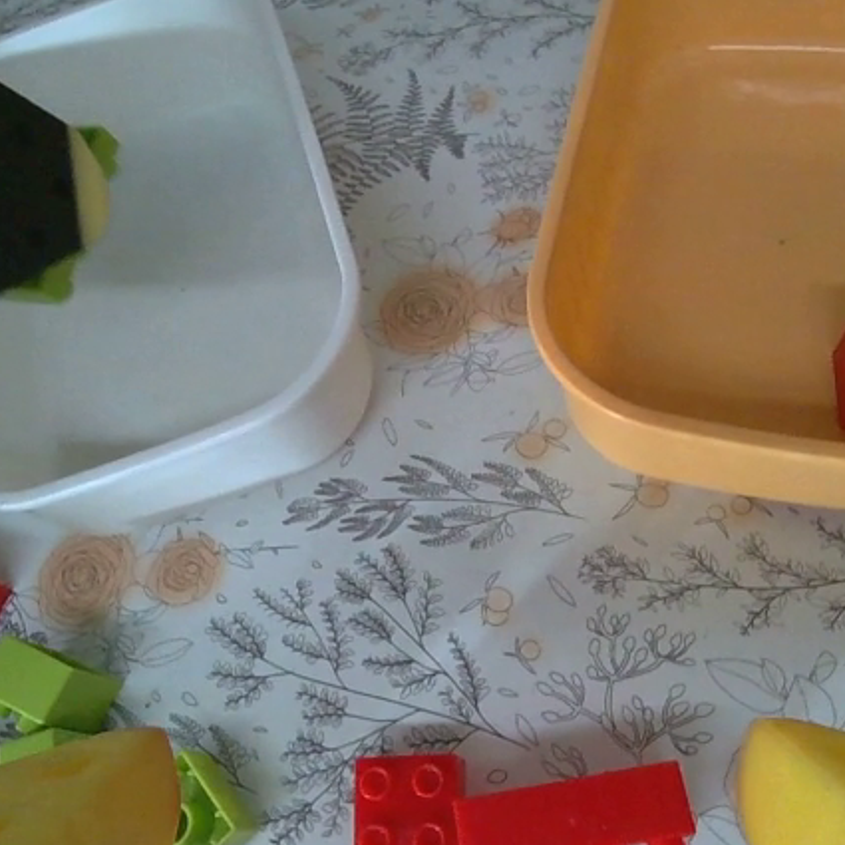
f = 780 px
If you read the photo like a line of Hebrew text, does the white tub at pixel (201,368) come after or before the middle? -> after
If every pixel's x were replaced by width minus x, which side would the orange tub at pixel (782,156) land on, right or left? -> left
If this photo were printed on thin paper, held up to a light and viewed from the back, on which side would the white tub at pixel (201,368) be: right or left? -> right
